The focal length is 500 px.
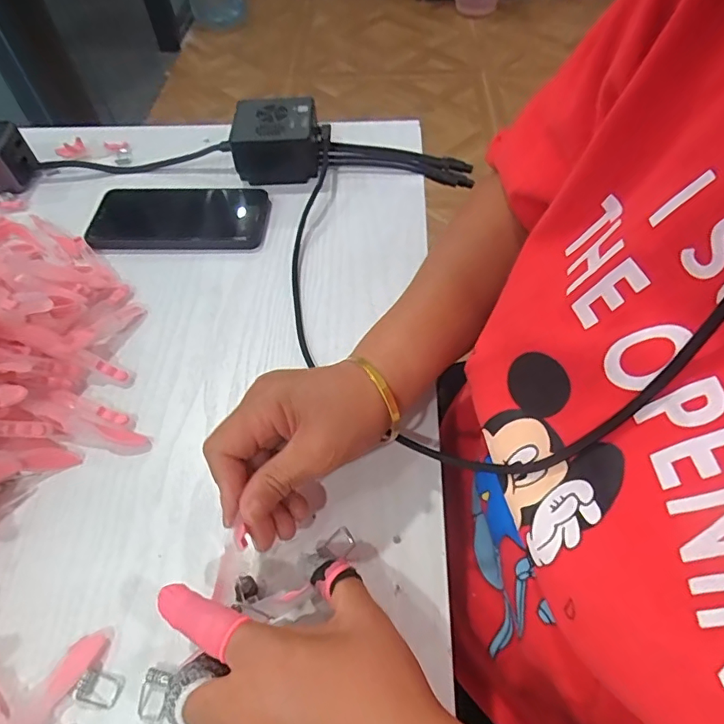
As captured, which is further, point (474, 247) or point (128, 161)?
point (128, 161)

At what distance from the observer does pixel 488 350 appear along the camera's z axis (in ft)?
0.93

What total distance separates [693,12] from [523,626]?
0.29 meters

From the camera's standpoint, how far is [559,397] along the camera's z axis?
24.0 centimetres

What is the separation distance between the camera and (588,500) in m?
0.22

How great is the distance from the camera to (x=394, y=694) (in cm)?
20.8

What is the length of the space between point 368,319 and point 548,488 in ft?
0.66

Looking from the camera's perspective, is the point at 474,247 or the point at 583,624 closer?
the point at 583,624

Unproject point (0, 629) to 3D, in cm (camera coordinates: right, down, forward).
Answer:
(-20.3, 15.0, 28.4)

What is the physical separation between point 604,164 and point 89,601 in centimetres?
35.5

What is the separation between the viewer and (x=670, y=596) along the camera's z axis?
0.583 ft

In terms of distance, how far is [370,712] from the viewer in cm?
20.2

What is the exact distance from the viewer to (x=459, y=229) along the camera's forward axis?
35.0cm

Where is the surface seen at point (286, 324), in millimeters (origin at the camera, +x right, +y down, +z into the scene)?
(-59, -29, 396)

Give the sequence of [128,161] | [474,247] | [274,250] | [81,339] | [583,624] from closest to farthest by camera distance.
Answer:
[583,624]
[474,247]
[81,339]
[274,250]
[128,161]

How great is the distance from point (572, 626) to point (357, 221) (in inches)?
14.42

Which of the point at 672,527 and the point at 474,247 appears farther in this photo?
the point at 474,247

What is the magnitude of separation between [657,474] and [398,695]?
0.14 meters

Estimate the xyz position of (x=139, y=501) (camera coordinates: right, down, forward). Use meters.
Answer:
(-0.142, 0.089, 0.320)

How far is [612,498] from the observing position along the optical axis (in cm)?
21.0

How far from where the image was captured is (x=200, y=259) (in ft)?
1.47

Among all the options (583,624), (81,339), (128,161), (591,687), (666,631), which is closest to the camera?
(666,631)

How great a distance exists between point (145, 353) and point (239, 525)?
184 mm
